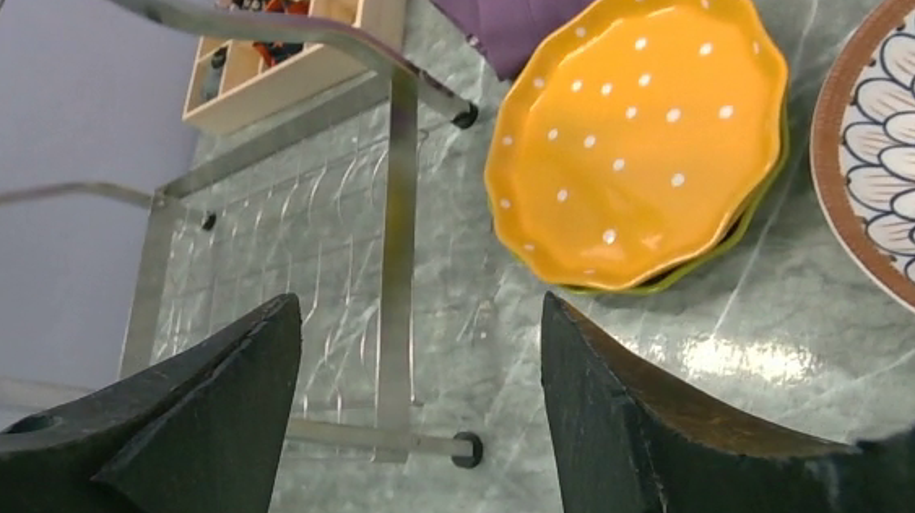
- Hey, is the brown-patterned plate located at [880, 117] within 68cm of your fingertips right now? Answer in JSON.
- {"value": true}
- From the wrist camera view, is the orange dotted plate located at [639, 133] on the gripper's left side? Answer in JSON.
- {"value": false}
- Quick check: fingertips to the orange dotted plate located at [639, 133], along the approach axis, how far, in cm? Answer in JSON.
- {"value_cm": 21.0}
